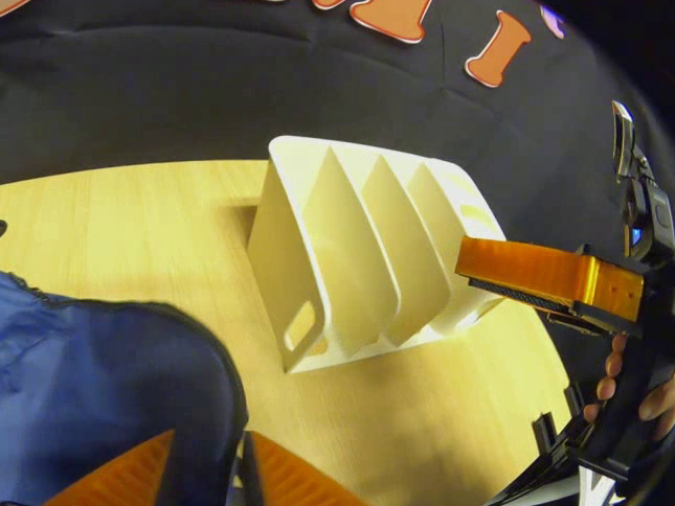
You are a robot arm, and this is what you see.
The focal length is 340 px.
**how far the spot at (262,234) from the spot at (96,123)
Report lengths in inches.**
About 13.8 inches apart.

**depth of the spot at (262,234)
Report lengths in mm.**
Roughly 444 millimeters from the viewpoint.

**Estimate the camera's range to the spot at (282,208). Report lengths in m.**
I'd estimate 0.374 meters.

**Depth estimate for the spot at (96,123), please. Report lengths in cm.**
I'd estimate 40.8 centimeters.

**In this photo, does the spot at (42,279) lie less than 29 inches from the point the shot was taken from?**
Yes.

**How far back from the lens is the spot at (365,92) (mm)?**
It's about 607 millimeters away.

